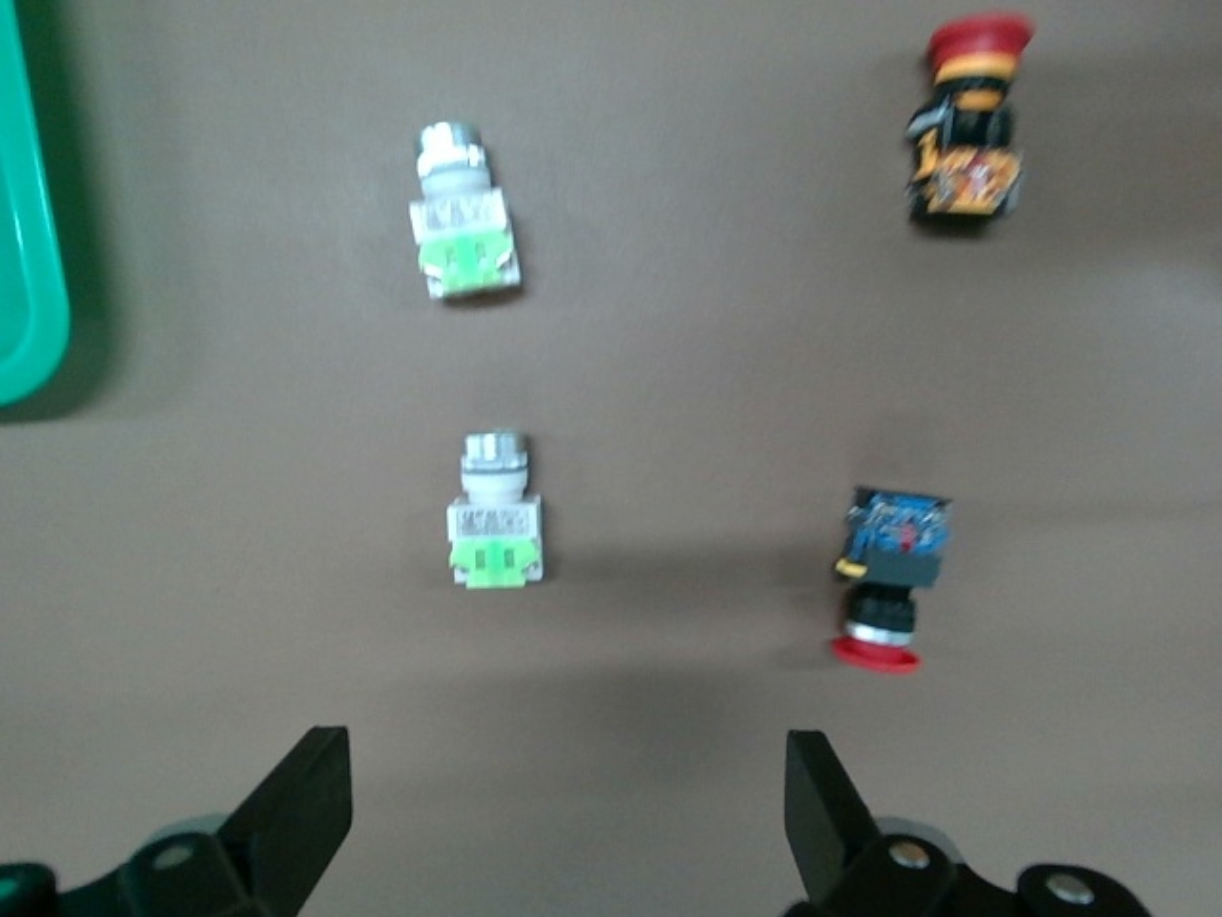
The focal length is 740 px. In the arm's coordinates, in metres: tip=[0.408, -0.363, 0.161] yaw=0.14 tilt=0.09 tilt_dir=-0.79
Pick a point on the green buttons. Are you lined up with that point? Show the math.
Green buttons: at (499, 512)
Where the gripper would land: (574, 546)
Gap right in the picture: about -0.029 m
Gap up in the picture: about 0.022 m
Picture right, in the arm's axes = (cos(yaw), sin(yaw)) = (cos(0.14), sin(0.14)) = (0.990, 0.140)
Picture up, in the arm's axes = (-sin(yaw), cos(yaw)) = (-0.140, 0.990)
Move = gap right * picture right + gap up * picture up = -0.029 * (0.990, 0.140) + 0.022 * (-0.140, 0.990) = (-0.032, 0.018) m
New position = tip + move = (0.408, -0.363) + (-0.032, 0.018) = (0.376, -0.345) m
Length of the move = sqrt((-0.032)^2 + 0.018^2) = 0.037 m
Lined up (within 0.02 m)? 0.037 >= 0.02, so no
